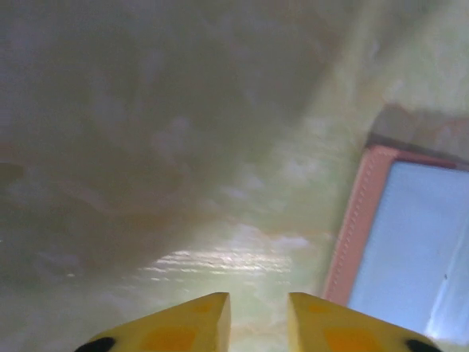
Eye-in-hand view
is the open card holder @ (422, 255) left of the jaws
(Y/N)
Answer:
N
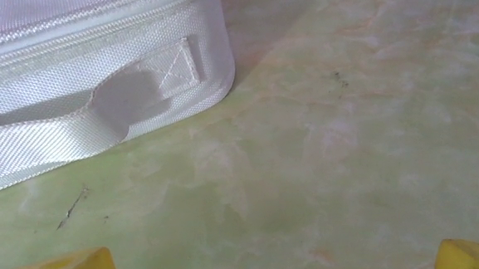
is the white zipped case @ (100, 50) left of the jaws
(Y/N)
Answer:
Y
